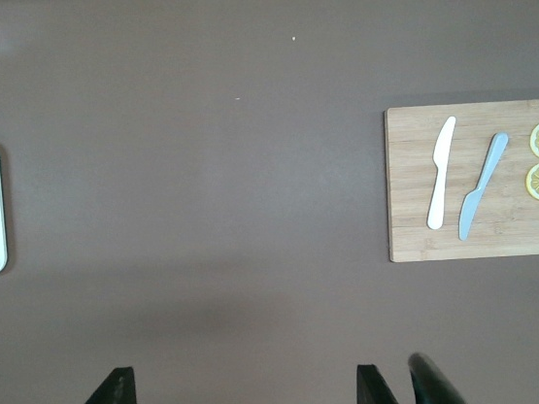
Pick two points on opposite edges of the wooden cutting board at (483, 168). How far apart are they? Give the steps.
Physical size ≈ 23.5 cm
Edge pixels: (480, 103), (488, 256)
Size in the image = √((488 − 480)² + (256 − 103)²) = 153 px
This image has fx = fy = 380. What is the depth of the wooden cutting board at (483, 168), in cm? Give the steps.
Distance from the camera = focal length × physical size ÷ size in the image = 380 × 23.5 ÷ 153 = 58.4 cm
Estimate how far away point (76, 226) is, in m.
0.599
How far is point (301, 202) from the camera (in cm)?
59.3
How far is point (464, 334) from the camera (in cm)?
60.3
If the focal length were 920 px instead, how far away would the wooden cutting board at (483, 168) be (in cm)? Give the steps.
Distance from the camera = focal length × physical size ÷ size in the image = 920 × 23.5 ÷ 153 = 141.3 cm
